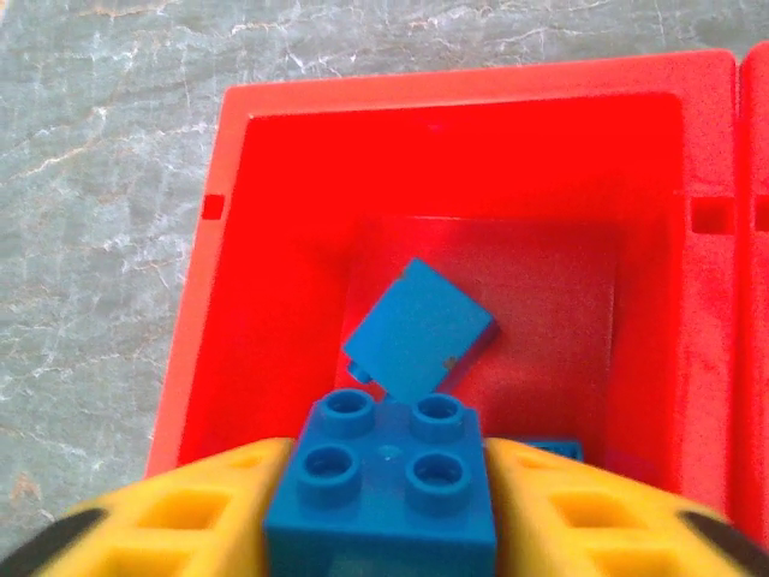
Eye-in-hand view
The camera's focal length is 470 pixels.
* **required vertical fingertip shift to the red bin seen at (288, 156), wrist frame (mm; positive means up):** 47
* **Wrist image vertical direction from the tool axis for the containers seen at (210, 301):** up
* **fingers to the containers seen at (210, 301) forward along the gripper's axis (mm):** 36
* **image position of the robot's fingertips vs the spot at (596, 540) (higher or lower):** higher
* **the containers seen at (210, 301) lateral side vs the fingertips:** left
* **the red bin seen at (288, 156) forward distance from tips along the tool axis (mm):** 67
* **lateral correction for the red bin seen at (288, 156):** left
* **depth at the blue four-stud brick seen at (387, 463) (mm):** 77
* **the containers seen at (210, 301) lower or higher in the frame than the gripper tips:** higher
